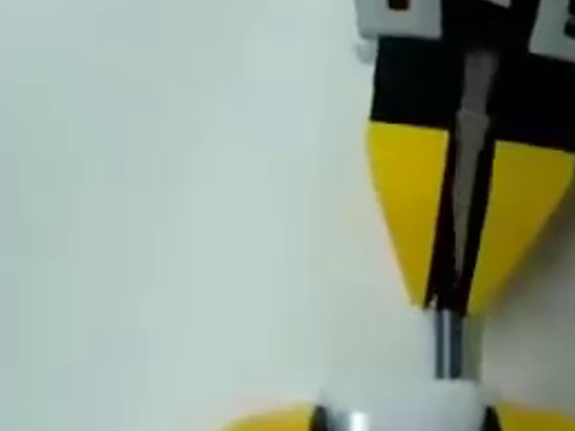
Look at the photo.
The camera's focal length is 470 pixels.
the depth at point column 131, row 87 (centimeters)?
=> 20.5 cm
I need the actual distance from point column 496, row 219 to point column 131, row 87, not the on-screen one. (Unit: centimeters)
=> 17.1 cm
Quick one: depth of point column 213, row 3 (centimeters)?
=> 22.1 cm
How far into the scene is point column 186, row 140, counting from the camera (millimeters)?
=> 184 mm
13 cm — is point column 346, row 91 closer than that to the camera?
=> No
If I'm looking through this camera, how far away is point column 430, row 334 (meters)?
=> 0.135 m
